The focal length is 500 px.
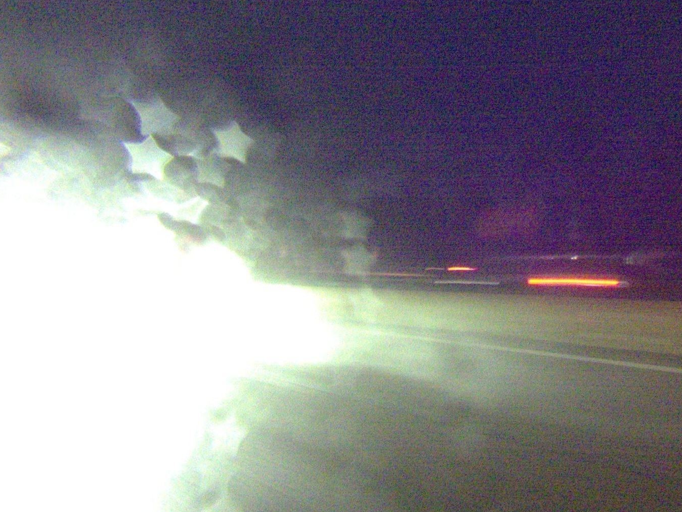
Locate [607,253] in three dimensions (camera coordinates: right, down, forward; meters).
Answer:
(8.67, -0.06, 15.71)

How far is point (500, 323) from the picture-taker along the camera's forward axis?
952cm

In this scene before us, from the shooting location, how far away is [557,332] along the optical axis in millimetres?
8697

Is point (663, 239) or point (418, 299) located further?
point (663, 239)

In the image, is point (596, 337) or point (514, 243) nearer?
point (596, 337)

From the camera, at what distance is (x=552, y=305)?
8.87m

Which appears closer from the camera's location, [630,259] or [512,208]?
[512,208]

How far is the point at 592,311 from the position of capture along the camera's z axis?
8.33 metres

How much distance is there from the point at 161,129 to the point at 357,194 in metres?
1.05

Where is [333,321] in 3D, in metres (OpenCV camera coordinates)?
(-0.15, 1.57, 12.59)

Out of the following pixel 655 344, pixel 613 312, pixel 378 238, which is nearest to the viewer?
pixel 655 344

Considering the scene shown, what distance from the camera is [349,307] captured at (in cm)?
1278

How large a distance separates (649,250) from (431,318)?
874cm

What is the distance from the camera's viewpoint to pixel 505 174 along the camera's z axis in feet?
36.5

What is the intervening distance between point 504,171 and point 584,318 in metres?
3.99

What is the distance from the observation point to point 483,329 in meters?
9.81

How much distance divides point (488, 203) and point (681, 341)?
4.99 m

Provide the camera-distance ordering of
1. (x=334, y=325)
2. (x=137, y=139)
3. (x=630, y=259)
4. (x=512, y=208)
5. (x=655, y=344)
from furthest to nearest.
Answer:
(x=630, y=259) > (x=334, y=325) > (x=512, y=208) > (x=655, y=344) > (x=137, y=139)

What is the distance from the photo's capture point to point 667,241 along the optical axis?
24.4 m

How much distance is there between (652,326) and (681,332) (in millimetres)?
427

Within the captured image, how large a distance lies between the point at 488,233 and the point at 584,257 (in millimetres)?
7060

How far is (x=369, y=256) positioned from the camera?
234ft

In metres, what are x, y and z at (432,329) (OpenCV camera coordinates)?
(1.97, 1.53, 10.69)
